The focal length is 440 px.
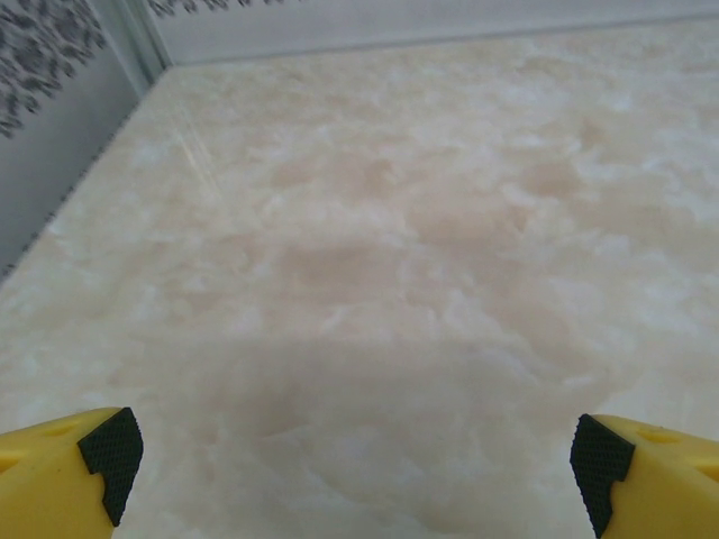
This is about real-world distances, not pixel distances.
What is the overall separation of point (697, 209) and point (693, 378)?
0.358 feet

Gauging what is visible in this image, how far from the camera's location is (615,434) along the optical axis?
0.080 m

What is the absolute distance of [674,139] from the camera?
0.282 m

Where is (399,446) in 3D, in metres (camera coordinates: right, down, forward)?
(0.020, 0.073, 0.187)

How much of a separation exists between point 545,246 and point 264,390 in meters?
0.168

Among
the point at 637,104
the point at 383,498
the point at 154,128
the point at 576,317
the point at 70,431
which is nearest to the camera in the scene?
the point at 70,431

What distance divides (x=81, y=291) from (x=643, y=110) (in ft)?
1.293

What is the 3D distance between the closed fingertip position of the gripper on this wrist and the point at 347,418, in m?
0.109

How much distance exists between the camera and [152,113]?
408 millimetres

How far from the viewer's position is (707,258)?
8.77 inches

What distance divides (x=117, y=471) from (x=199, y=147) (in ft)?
1.035

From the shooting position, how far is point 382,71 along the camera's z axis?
1.292 feet

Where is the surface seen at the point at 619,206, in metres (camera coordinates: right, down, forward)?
(0.155, -0.039, 0.253)

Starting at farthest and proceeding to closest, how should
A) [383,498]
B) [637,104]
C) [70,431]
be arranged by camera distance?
1. [637,104]
2. [383,498]
3. [70,431]

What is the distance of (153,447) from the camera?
0.202 meters

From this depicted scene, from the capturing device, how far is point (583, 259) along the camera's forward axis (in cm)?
23.4

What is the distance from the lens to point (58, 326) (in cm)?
25.8

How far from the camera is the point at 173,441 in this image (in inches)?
7.97

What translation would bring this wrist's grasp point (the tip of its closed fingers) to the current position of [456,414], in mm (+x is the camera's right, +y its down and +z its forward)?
(45, 27, 98)

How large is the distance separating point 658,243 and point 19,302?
1.238 ft

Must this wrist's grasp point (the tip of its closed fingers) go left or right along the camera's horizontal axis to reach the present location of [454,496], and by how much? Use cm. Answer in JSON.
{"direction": "right", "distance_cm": 3.9}

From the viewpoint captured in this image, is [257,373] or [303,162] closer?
[257,373]

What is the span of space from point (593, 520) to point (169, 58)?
558mm

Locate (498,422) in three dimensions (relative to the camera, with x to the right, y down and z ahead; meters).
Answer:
(0.062, 0.064, 0.187)

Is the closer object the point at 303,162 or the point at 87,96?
the point at 303,162

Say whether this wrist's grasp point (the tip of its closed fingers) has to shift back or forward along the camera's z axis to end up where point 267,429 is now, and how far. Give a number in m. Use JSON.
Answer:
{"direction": "forward", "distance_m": 0.106}

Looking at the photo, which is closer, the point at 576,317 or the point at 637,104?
the point at 576,317
